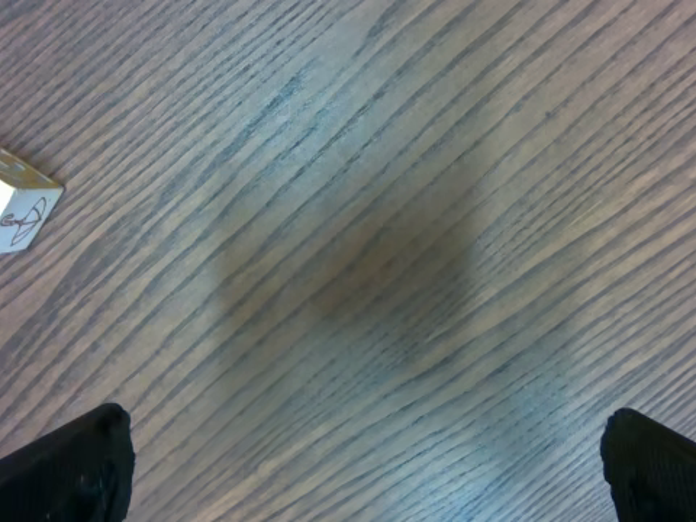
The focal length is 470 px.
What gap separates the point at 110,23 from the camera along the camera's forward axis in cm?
18.6

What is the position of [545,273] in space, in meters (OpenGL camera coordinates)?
(0.086, -0.005, -0.199)

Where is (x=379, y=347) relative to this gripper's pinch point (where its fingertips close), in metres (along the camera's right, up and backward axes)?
(0.008, -0.003, -0.110)

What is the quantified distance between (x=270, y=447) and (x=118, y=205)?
12.3cm

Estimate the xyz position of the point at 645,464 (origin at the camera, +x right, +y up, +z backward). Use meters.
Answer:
(0.051, -0.035, -0.077)

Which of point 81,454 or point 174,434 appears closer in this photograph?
point 81,454

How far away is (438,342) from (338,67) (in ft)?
0.401

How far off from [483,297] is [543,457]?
8.2cm

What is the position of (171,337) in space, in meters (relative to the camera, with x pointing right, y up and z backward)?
(-0.075, -0.032, -0.206)

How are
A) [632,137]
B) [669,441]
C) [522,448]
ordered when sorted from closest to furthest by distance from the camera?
[669,441], [632,137], [522,448]

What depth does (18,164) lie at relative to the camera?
0.188 m

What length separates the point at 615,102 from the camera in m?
0.187

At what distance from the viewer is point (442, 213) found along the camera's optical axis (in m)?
0.196

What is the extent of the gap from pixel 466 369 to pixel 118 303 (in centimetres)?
15.2

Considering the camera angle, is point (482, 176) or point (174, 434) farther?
point (174, 434)

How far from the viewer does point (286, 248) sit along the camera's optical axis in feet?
0.653

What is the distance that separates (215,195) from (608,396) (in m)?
0.195

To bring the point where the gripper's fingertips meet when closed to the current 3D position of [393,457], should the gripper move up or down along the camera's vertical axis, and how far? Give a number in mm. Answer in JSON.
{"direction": "down", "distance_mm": 55}

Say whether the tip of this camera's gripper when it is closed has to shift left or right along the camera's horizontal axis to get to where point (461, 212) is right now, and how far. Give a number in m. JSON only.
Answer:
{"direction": "right", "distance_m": 0.042}

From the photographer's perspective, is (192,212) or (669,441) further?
(192,212)

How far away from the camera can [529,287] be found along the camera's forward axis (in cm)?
20.0

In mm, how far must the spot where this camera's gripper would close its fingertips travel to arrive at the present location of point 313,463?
134

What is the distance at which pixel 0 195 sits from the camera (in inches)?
6.63

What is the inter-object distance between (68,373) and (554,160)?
0.741ft

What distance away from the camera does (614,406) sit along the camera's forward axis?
208 millimetres

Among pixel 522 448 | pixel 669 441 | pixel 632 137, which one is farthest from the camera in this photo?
pixel 522 448

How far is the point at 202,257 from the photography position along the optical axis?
7.88 inches
